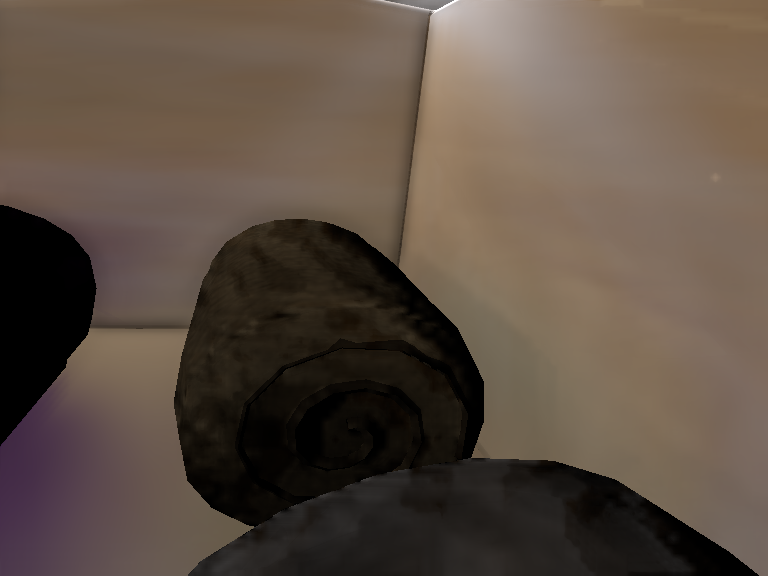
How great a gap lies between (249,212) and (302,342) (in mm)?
111

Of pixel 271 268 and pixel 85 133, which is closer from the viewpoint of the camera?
pixel 271 268

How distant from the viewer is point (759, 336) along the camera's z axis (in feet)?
0.212

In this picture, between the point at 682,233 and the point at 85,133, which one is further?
the point at 85,133

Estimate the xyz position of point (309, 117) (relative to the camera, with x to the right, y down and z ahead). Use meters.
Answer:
(-0.026, -0.059, 0.177)

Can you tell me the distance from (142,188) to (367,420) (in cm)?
12.5

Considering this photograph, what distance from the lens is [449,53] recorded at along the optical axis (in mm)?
161

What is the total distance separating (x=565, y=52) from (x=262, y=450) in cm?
9.7

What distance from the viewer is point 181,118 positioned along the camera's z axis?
166 millimetres

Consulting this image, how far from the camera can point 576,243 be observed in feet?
0.326

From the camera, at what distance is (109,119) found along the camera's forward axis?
6.33 inches

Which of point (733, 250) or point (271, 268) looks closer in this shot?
point (733, 250)

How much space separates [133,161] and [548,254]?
5.32 inches

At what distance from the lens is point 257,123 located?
173 mm

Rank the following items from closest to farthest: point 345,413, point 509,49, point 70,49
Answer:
1. point 345,413
2. point 509,49
3. point 70,49

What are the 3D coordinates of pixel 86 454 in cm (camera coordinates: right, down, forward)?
(-6.7, 3.7, 11.4)

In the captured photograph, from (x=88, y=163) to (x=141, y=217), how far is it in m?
0.022

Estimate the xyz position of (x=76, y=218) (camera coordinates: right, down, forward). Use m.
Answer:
(-0.101, -0.023, 0.167)

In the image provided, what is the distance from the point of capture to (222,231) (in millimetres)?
181

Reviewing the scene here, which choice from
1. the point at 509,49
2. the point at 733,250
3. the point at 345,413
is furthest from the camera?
the point at 509,49

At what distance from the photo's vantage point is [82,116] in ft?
0.521

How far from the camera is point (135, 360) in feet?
0.521

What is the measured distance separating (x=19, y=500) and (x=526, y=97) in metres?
0.136
